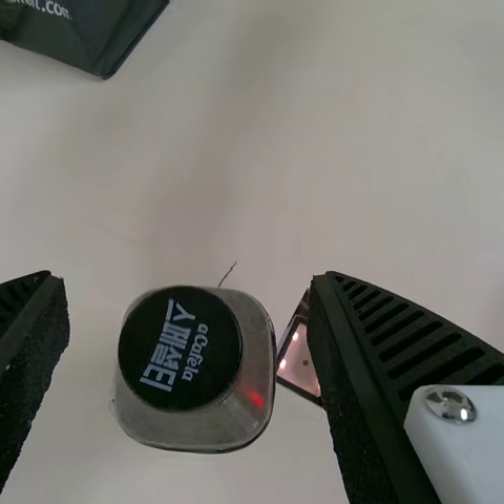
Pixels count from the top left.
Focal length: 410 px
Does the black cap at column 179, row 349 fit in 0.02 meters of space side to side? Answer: no
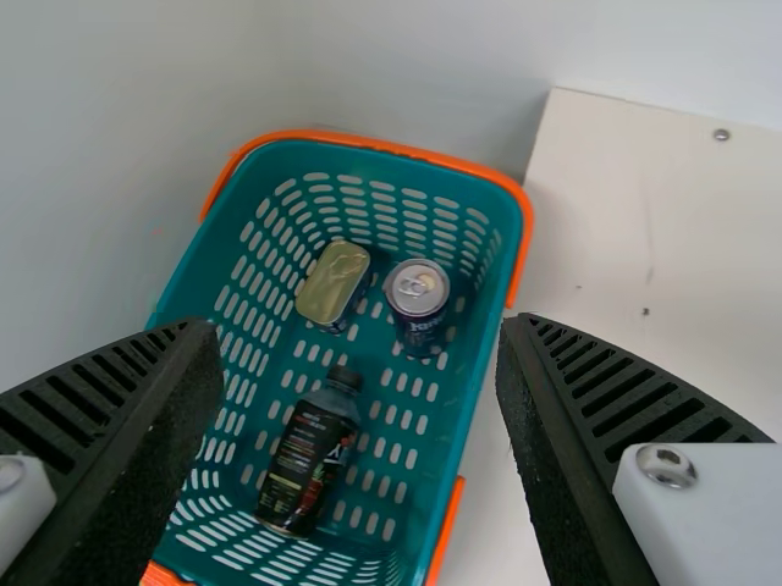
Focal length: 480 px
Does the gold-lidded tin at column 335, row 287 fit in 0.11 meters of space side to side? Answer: yes
